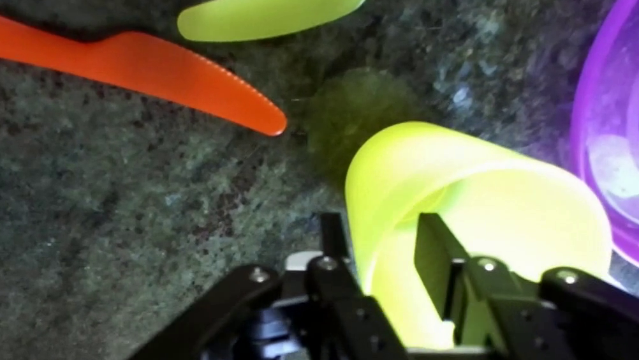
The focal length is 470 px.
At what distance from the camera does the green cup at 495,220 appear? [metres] I'd estimate 0.194 m.
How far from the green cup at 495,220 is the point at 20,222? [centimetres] I get 20.5 cm.
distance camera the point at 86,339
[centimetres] I'd say 22.9 cm.
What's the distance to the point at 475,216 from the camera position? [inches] Close to 8.2 in.
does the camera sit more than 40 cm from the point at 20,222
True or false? False
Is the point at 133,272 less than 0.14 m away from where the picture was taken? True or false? False
